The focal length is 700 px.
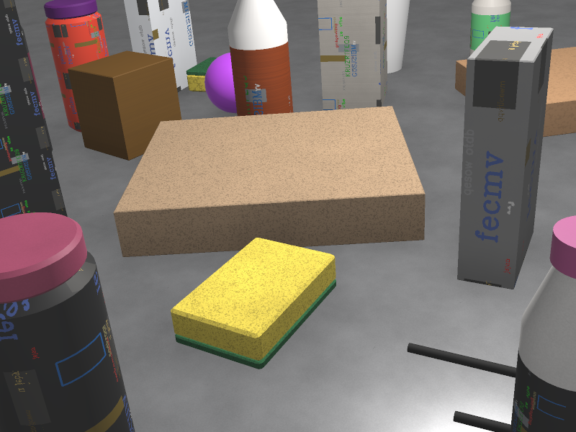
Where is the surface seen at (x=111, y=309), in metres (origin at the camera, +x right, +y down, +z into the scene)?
(-0.129, 0.069, 0.510)

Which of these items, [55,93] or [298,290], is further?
[55,93]

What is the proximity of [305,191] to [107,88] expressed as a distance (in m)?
0.291

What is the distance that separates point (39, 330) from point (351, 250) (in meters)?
0.303

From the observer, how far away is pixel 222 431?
1.289ft

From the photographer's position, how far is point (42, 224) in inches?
12.91

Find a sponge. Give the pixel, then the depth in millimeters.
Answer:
[255,302], 457 millimeters

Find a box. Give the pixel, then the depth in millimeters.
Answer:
(502, 153), 453 millimeters

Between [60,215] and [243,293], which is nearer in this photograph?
[60,215]

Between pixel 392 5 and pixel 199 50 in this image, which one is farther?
pixel 199 50

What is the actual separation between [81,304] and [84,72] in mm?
496

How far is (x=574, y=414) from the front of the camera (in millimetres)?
282

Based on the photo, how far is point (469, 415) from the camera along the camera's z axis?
1.254ft

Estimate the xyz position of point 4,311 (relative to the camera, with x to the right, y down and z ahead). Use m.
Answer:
(-0.120, 0.040, 0.296)

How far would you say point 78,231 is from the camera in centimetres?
32.0

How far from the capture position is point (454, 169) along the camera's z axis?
68.4cm

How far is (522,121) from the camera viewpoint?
438mm

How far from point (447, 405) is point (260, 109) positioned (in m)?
0.430

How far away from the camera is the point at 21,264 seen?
0.295 meters
